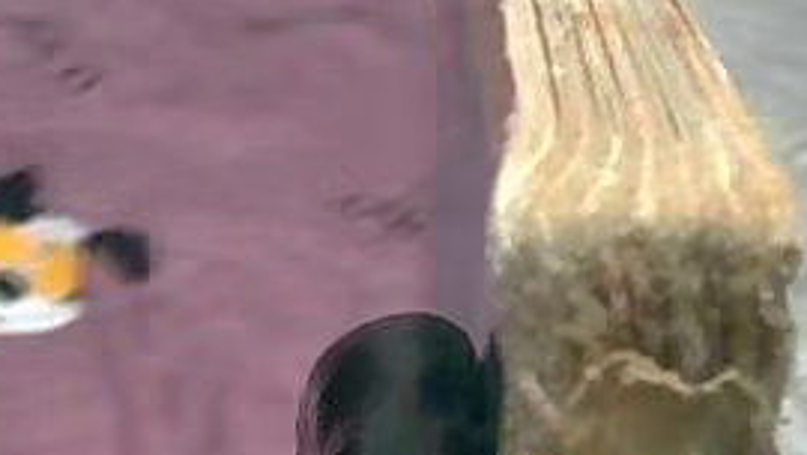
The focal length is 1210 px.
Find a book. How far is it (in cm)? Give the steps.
Location: (647, 240)
Edge pixels: (504, 397), (785, 384)
Span in pixels = sqrt((785 - 504)^2 + (397 - 384)^2) = 281 px
Physical span ≈ 1.3 cm
Depth = focal length * physical span / span in pixels = 1210 * 1.3 / 281 = 5.6 cm
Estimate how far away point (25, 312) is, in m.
0.63
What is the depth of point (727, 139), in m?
0.07
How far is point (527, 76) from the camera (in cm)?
7.5
